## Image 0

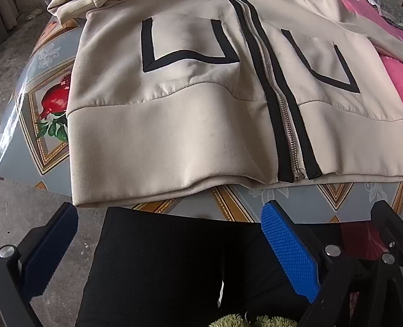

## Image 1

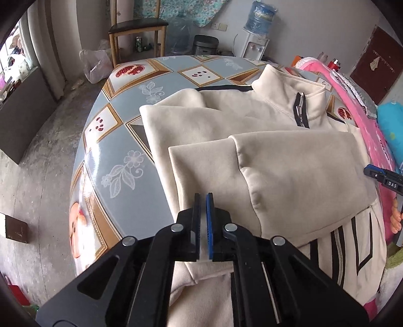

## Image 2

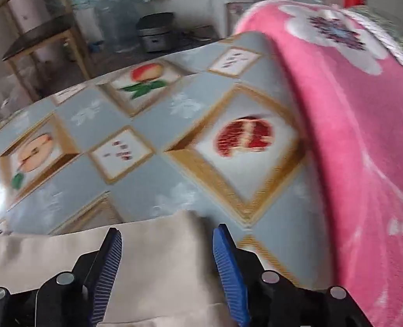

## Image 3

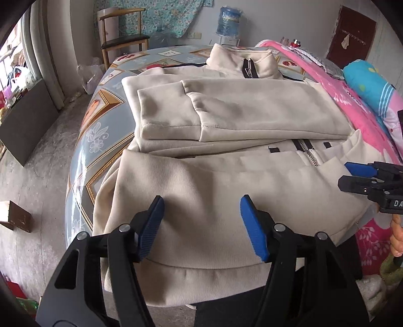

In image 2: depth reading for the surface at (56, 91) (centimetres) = 125
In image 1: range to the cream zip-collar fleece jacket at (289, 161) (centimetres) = 18
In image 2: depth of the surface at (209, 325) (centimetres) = 13
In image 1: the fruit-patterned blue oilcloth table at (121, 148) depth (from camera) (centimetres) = 17
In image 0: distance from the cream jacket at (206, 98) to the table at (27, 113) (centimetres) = 20
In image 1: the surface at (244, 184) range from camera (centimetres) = 15
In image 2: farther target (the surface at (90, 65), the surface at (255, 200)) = surface at (90, 65)
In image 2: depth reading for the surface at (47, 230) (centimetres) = 22
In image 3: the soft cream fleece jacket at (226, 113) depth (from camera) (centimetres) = 20
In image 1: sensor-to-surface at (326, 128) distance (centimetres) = 26
